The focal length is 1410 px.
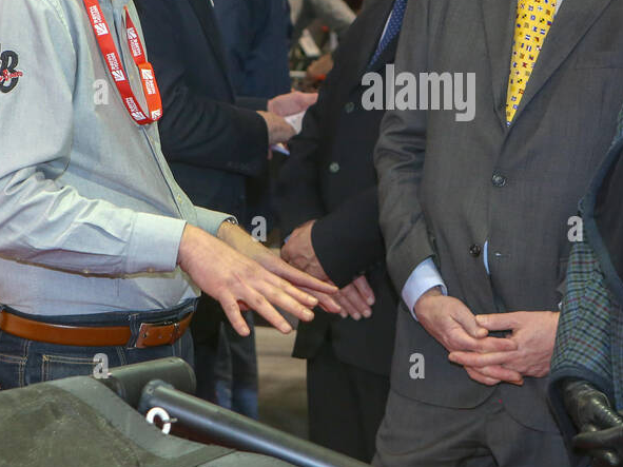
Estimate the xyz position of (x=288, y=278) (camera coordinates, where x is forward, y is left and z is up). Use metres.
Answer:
(2.02, 0.03, -0.06)

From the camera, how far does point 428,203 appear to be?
248 centimetres

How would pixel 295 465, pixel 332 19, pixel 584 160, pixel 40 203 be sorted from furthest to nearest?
1. pixel 332 19
2. pixel 584 160
3. pixel 40 203
4. pixel 295 465

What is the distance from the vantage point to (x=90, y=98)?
2.04 meters

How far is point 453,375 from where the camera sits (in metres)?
2.48

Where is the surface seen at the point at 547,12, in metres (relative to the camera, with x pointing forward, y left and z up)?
(2.44, -0.41, 0.39)

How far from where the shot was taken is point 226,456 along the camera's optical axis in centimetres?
136

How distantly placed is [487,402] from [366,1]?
0.99 m

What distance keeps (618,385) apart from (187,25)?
1416 millimetres

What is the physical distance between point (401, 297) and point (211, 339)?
3.89ft

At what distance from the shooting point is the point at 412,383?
2536 millimetres

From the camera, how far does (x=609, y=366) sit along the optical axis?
2042 millimetres

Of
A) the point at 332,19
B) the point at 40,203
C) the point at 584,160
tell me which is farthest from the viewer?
the point at 332,19

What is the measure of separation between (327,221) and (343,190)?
0.65ft

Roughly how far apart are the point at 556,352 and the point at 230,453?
85 centimetres

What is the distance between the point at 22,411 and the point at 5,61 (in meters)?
0.66

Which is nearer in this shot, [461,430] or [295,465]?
[295,465]

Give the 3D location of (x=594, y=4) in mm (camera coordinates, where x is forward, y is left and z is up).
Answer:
(2362, -482, 390)

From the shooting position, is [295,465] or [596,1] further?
[596,1]

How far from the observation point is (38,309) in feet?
6.99

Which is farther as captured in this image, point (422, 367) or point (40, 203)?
point (422, 367)

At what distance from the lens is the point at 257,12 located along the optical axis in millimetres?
3819

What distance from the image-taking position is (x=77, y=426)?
4.63 ft
